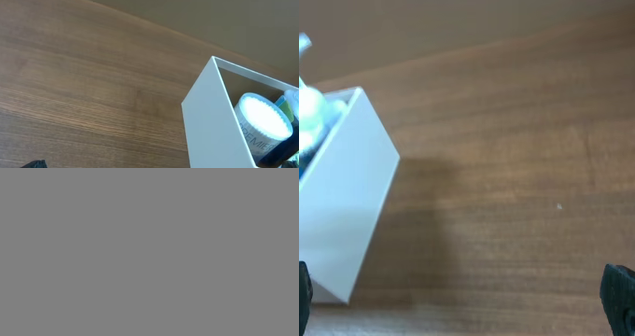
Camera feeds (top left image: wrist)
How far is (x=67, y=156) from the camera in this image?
0.856 ft

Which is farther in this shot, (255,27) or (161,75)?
(255,27)

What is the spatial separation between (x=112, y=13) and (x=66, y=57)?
22.4cm

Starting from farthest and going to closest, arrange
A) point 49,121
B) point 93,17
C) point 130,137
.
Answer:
point 93,17 > point 130,137 > point 49,121

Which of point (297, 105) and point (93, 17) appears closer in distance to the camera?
point (297, 105)

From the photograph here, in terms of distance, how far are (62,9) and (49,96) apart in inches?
9.76

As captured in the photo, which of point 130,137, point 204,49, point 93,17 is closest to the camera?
point 130,137

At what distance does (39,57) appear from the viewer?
0.36 metres

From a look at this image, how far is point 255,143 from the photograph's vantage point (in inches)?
11.89

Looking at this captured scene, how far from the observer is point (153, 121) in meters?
0.35

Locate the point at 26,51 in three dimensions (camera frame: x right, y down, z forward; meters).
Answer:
(-0.179, -0.047, 0.362)

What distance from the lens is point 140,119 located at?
0.34 meters

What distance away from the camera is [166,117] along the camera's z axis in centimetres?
36.4

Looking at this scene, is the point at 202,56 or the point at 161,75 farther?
the point at 202,56

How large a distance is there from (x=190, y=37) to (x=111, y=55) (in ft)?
0.89

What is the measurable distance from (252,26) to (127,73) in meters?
0.41

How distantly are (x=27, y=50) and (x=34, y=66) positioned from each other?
3.7 cm

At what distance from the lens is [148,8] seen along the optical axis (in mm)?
594

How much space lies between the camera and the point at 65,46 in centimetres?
40.6

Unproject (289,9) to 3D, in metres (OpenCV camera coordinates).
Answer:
(0.368, -0.196, 0.610)

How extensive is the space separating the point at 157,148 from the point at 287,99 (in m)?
0.21

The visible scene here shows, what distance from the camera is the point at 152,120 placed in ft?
1.14

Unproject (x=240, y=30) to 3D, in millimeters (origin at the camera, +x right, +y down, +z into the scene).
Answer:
(248, -146, 642)
